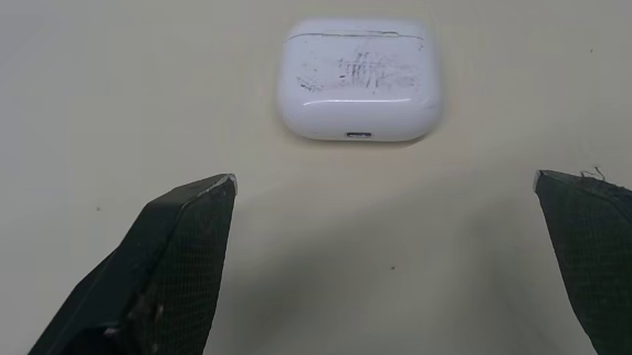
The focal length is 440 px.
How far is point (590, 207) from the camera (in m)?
0.079
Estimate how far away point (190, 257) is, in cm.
7.3
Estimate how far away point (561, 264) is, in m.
0.089
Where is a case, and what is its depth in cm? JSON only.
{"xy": [359, 80], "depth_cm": 12.3}
